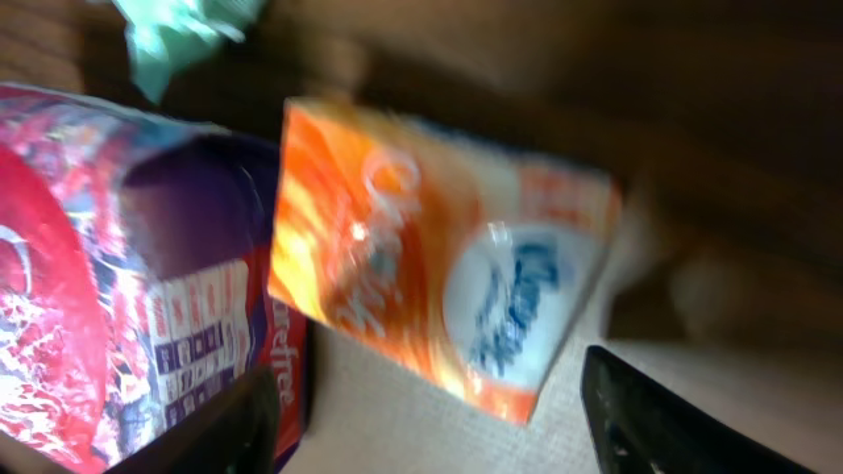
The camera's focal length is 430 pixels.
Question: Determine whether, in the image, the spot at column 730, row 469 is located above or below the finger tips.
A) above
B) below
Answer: B

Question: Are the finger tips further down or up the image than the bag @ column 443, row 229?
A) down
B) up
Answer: A

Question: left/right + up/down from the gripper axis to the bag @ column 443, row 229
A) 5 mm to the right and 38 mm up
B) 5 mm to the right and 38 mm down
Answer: A

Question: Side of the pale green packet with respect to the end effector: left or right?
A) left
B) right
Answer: A

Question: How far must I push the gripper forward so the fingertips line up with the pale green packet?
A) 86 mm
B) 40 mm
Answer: B

